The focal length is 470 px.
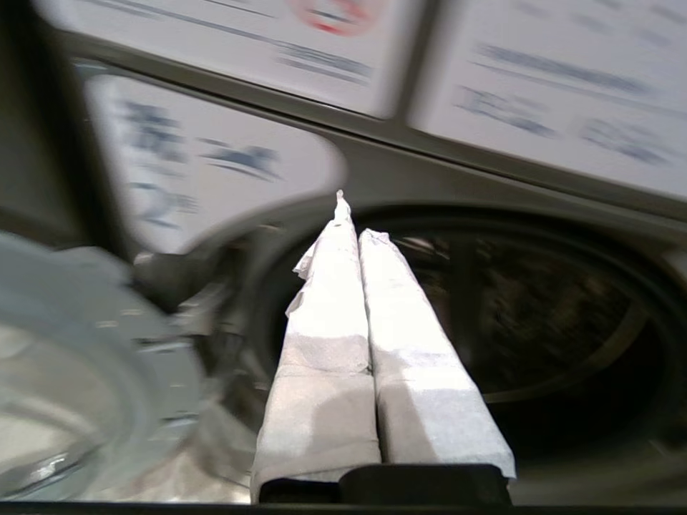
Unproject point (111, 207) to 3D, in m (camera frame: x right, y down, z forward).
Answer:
(-0.176, -0.038, 0.340)

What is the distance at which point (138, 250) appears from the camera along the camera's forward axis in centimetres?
37.3

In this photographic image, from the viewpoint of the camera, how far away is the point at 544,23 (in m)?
0.19

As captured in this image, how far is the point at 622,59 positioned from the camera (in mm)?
194

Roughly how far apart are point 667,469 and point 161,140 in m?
0.61

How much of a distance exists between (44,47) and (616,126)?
0.970 feet

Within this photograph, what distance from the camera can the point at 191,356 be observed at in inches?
17.49

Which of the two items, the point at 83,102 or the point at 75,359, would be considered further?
the point at 75,359

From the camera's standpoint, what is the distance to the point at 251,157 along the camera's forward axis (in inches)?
10.70

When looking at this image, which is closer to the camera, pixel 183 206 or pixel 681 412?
pixel 183 206

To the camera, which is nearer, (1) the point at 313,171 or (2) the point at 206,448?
(1) the point at 313,171

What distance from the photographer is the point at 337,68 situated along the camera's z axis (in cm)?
21.9

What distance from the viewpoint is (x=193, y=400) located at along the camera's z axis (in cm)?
49.9

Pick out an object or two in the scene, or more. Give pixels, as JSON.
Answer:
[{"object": "open drum", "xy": [556, 322]}]

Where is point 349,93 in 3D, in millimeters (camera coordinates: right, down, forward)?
(2, -80, 228)

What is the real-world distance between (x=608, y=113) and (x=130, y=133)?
0.840 ft

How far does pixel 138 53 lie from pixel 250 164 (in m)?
0.08

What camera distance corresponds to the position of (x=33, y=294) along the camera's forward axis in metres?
0.31
